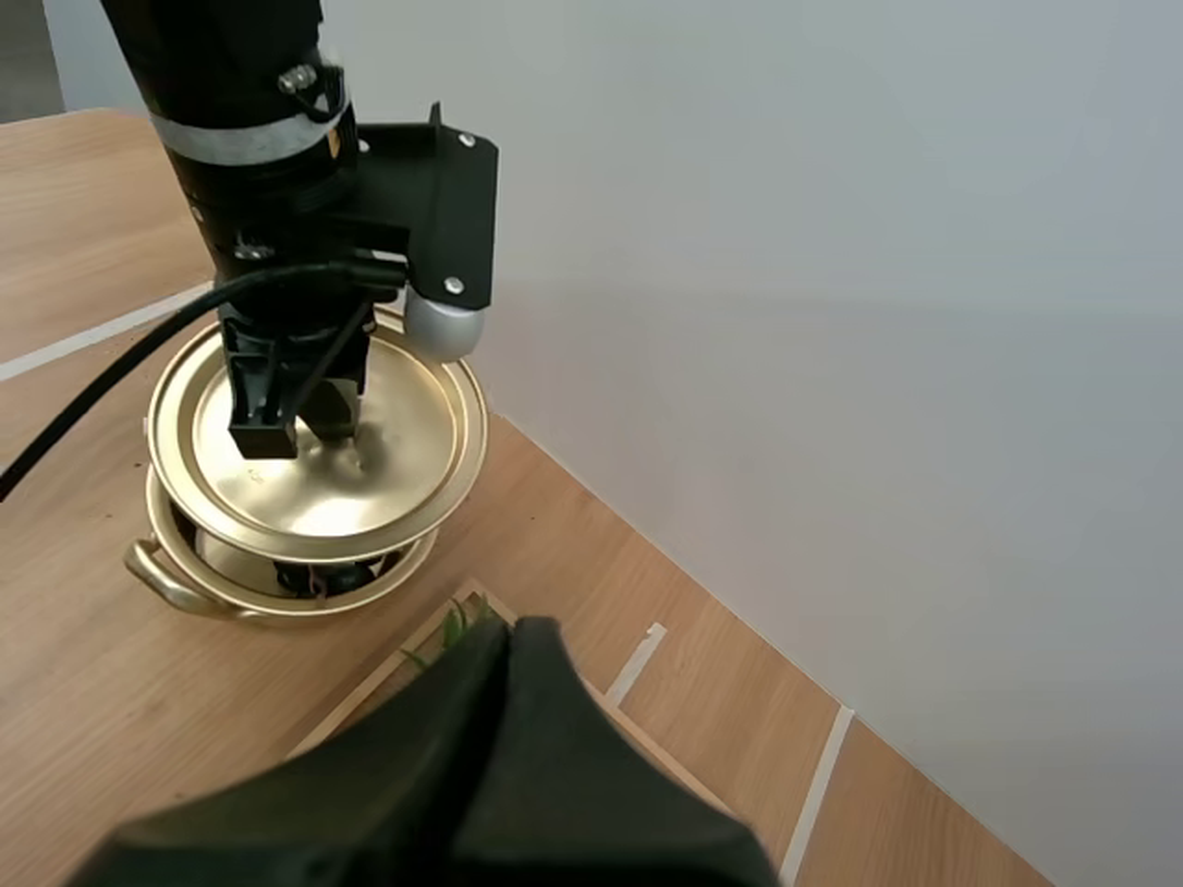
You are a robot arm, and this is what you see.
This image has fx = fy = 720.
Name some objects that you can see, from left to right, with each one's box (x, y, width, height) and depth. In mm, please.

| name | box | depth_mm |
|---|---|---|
| gold metal pot | [124, 469, 312, 156] | 369 |
| wooden tray | [287, 578, 443, 237] | 439 |

